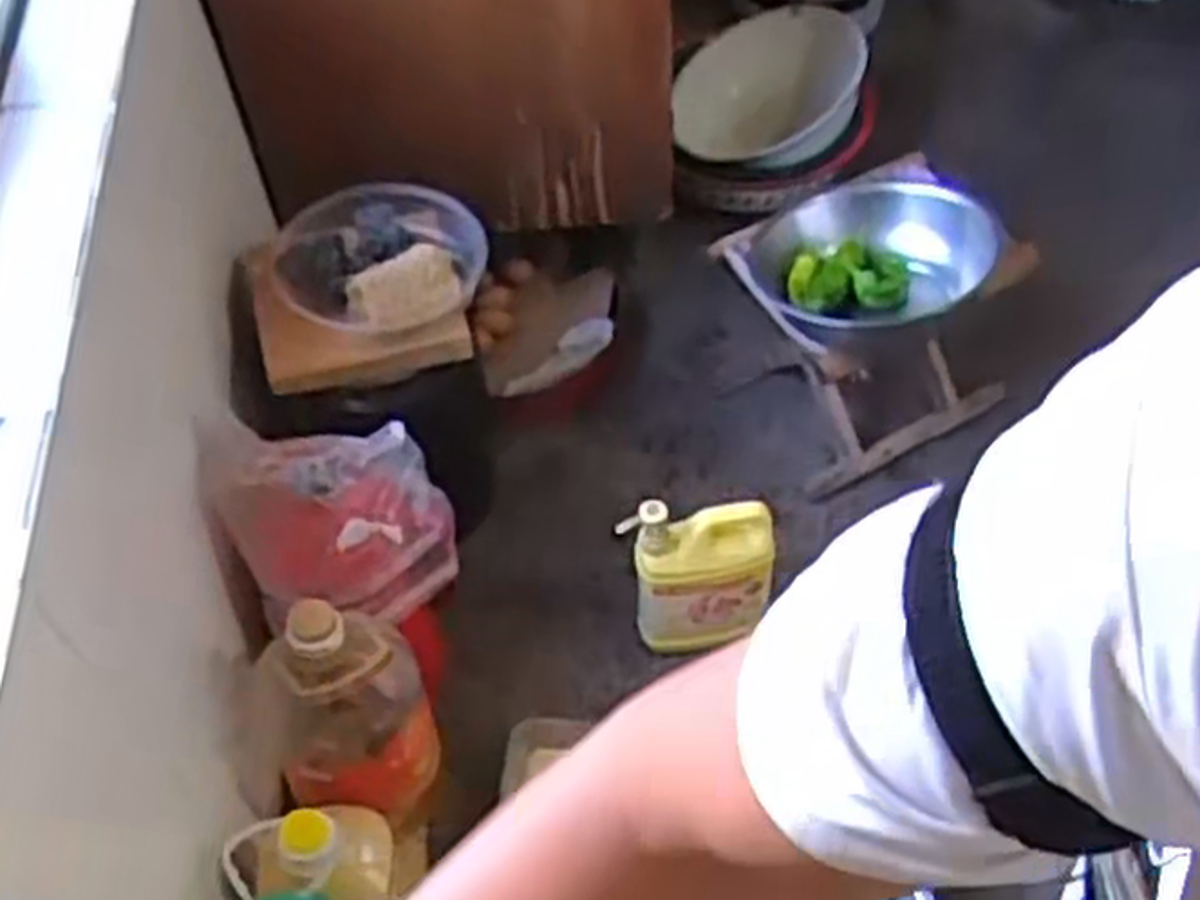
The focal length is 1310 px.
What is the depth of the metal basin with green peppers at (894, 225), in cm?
146.3
